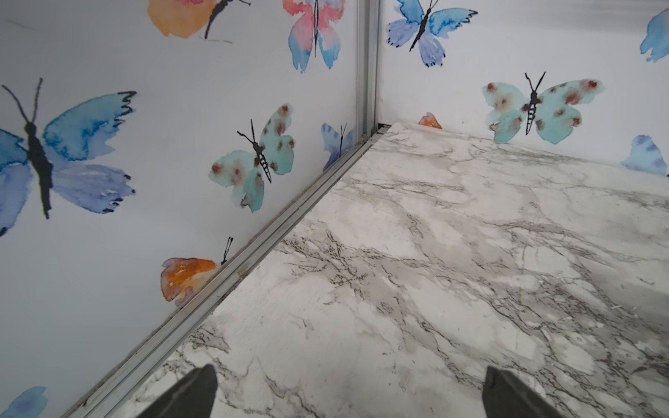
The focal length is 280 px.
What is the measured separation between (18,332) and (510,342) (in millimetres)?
384

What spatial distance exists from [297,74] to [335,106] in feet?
0.361

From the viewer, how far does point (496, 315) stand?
246 millimetres

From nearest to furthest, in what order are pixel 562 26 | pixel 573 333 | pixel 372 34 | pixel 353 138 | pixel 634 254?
pixel 573 333
pixel 634 254
pixel 562 26
pixel 372 34
pixel 353 138

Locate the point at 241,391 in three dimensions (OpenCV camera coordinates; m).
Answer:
(-0.070, 0.129, 0.213)

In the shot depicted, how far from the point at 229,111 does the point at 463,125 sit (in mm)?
389

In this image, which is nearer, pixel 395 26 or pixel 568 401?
pixel 568 401

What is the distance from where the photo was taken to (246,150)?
35.8cm

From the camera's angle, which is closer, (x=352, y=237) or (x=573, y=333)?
(x=573, y=333)

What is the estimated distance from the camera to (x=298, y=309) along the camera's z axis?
0.261 meters

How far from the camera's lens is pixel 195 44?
274mm

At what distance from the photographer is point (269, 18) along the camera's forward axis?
0.334 metres

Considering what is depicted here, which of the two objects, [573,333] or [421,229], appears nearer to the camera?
[573,333]

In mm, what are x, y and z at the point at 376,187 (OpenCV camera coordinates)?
(59, -27, 394)

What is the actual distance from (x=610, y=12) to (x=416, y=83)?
0.844 ft

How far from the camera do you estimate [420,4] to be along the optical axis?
1.480 ft

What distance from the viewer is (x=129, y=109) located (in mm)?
244

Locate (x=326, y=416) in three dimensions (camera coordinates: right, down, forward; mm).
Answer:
(-6, 138, 198)

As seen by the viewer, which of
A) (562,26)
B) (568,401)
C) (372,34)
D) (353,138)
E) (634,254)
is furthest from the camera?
(353,138)

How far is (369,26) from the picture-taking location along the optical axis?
474 millimetres

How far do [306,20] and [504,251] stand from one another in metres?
0.360

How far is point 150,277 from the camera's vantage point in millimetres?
297

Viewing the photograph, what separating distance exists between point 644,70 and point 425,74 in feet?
0.930
